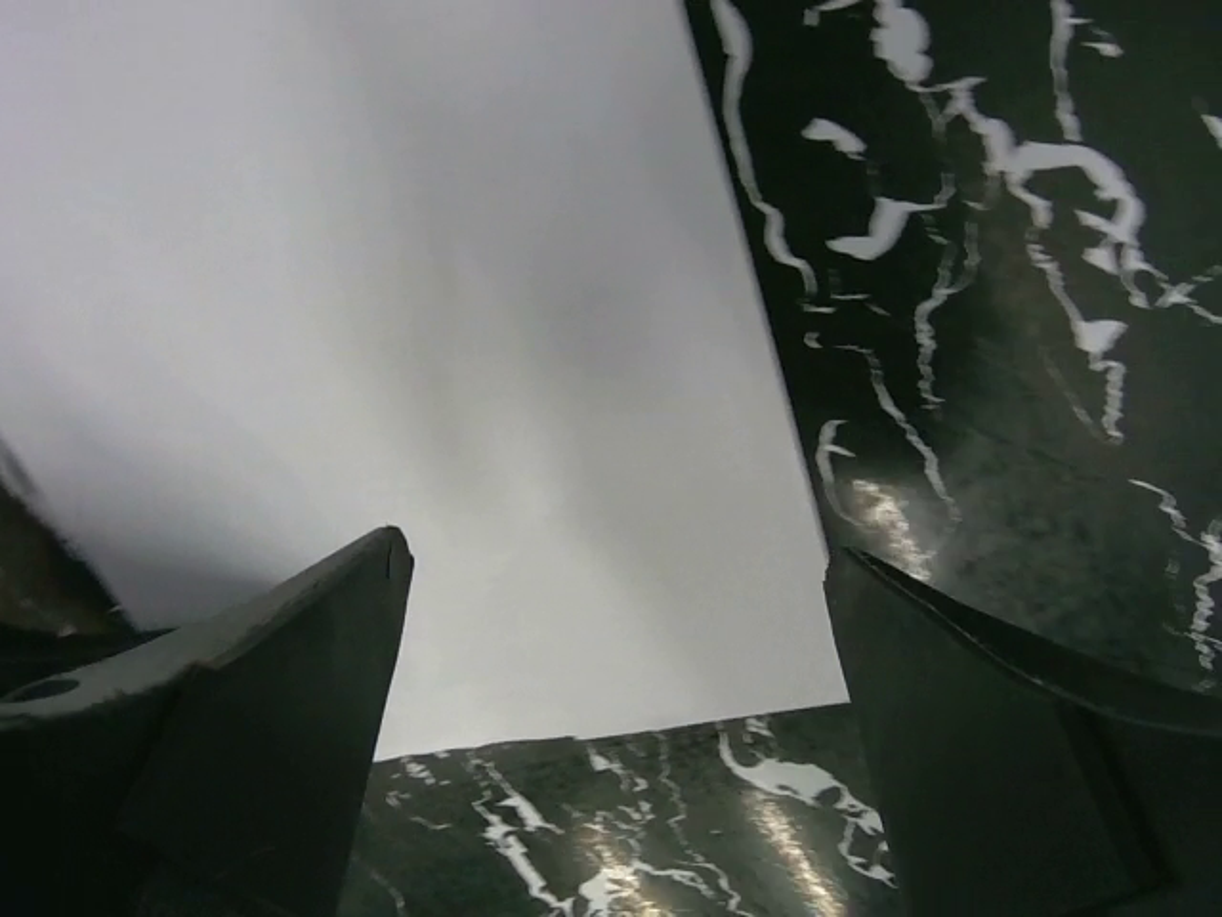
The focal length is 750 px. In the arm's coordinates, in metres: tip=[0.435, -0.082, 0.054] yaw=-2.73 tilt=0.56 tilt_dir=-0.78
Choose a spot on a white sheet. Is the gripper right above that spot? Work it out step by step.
White sheet: at (354, 266)
Spot straight below the gripper: (648, 488)
Offset right in the image ≈ -0.071 m
Offset up in the image ≈ 0.053 m
Image right, in the arm's axes = (cos(yaw), sin(yaw)) = (cos(-2.73), sin(-2.73)) = (-0.916, -0.400)
Image up, in the arm's axes = (-sin(yaw), cos(yaw)) = (0.400, -0.916)
Move = offset right × image right + offset up × image up = -0.071 × (-0.916, -0.400) + 0.053 × (0.400, -0.916) = (0.086, -0.020) m
Goal = tip + move = (0.435, -0.082) + (0.086, -0.020) = (0.521, -0.102) m
Length of the move = √(0.086² + (-0.020)²) = 0.088 m
Lined up (within 0.02 m)? 0.088 ≥ 0.02, so no
